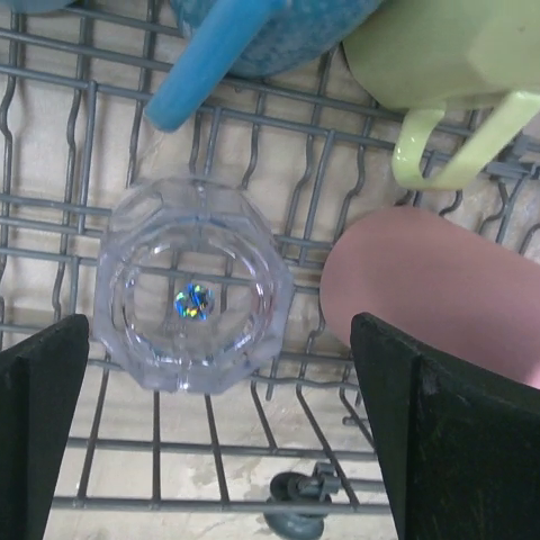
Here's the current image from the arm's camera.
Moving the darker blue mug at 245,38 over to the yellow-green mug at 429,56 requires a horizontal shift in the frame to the right.
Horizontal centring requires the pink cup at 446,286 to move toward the left.
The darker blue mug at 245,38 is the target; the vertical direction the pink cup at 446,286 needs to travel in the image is up.
